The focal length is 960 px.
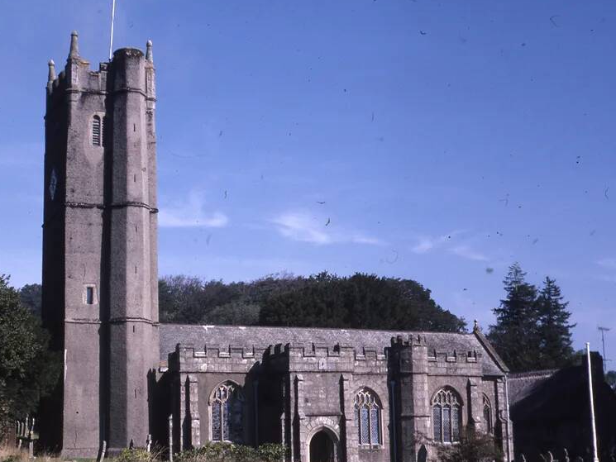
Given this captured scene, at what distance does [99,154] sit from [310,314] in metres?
27.7

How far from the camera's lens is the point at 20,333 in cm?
3658

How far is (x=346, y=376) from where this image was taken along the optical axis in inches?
1625

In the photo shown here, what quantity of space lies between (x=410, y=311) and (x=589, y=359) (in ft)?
96.1

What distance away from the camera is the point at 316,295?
6877 cm

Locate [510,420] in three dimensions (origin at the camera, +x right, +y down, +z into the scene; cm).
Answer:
(1050, 982, 5009)

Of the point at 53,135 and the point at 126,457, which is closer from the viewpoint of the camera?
the point at 126,457

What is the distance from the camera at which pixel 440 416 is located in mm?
43602

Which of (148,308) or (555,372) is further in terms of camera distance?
(555,372)

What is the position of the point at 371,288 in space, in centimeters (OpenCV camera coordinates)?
(465, 423, 7022)

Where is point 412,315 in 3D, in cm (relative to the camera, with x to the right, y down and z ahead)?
(773, 626, 7143)

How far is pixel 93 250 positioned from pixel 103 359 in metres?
4.77

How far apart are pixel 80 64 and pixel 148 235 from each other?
8.53m

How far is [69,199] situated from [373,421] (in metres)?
16.6

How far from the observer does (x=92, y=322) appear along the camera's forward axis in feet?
135

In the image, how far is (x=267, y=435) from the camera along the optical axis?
135ft

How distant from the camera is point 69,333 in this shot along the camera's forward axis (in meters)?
40.7

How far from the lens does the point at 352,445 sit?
40.1 meters

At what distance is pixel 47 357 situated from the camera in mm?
38915

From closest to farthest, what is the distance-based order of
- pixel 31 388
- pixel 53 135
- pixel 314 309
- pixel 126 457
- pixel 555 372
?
1. pixel 126 457
2. pixel 31 388
3. pixel 53 135
4. pixel 555 372
5. pixel 314 309

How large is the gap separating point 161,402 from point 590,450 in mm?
20840

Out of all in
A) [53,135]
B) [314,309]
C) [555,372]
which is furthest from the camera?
[314,309]

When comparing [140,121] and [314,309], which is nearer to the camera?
[140,121]
